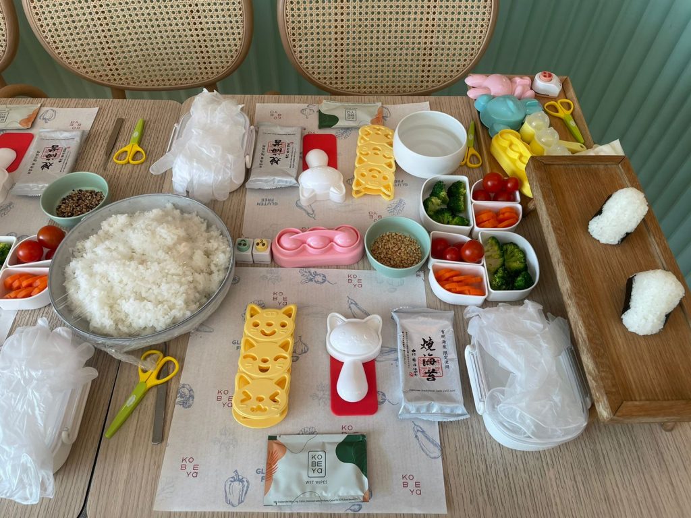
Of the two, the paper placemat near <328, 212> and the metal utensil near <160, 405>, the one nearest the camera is the metal utensil.
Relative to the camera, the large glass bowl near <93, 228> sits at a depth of 30.8 inches.
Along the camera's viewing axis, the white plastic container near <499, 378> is 26.9 inches out.
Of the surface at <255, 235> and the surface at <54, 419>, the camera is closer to the surface at <54, 419>.
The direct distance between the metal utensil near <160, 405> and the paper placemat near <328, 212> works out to 14.0 inches.
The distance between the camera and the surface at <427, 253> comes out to 31.0 inches.
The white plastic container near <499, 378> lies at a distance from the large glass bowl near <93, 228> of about 22.1 inches.
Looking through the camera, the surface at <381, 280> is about 31.1 inches away.
